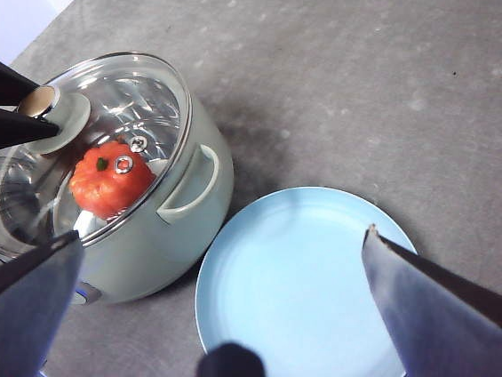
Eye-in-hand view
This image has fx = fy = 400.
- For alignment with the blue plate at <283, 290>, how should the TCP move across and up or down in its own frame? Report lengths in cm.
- It's 5.5 cm to the right and 17.4 cm down.
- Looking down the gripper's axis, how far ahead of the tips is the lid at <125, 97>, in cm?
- Around 34.4 cm forward.
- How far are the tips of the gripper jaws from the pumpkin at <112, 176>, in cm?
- 28.3 cm in a straight line.
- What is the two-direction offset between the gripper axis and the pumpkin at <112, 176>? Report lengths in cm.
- To line the gripper up with the pumpkin at <112, 176> in its own frame, it should move 11.0 cm to the left and 8.3 cm down.
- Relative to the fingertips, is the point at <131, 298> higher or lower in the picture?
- In the picture, the point at <131, 298> appears lower than the fingertips.
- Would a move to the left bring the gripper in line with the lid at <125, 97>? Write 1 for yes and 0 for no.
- 1
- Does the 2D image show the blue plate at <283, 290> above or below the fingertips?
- In the 2D image, the blue plate at <283, 290> is below the fingertips.
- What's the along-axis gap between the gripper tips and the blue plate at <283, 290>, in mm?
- Estimated 190 mm.
